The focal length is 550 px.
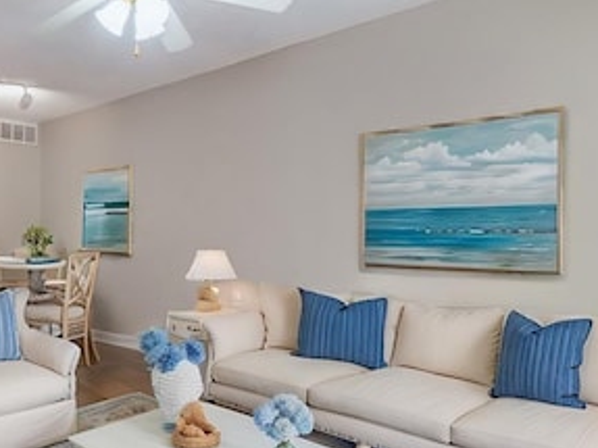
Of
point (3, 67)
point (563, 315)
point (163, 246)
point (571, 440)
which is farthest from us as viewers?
point (163, 246)

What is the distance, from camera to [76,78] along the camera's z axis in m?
4.51

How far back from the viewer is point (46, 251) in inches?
203

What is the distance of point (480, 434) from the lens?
2592 millimetres

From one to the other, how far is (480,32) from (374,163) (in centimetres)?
92

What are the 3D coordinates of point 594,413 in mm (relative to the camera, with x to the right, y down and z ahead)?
(1193, 817, 2754)

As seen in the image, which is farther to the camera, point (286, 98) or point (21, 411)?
point (286, 98)

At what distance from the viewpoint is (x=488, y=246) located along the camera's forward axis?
3.50 metres

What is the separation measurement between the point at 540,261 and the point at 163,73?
3.10m

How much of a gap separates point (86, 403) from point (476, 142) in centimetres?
293

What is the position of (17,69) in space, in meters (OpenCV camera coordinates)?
(-2.28, -1.26, 4.12)

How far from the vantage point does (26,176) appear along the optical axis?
6.05 meters

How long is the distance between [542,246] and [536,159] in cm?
46

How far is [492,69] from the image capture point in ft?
11.5

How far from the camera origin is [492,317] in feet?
10.6

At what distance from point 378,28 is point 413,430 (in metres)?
2.45

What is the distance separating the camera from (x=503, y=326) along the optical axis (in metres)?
3.20

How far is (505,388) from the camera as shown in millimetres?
2938

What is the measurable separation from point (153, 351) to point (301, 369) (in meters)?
1.17

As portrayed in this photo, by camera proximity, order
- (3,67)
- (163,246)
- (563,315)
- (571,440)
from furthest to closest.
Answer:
(163,246), (3,67), (563,315), (571,440)

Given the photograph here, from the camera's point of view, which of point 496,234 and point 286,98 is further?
point 286,98

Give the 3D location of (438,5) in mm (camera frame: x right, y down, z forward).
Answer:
(747, -1277, 3628)

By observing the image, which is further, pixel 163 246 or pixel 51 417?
pixel 163 246
